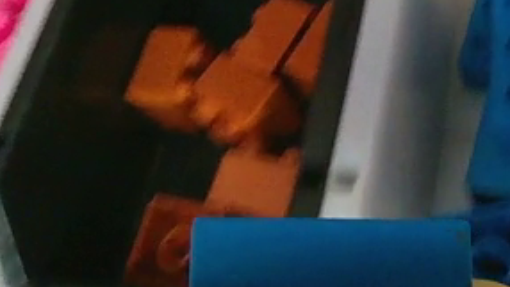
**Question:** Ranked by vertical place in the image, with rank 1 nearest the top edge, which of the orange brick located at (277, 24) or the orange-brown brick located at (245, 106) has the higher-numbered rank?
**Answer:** The orange-brown brick

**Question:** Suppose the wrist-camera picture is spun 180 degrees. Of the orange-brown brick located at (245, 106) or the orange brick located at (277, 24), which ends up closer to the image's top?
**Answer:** The orange-brown brick

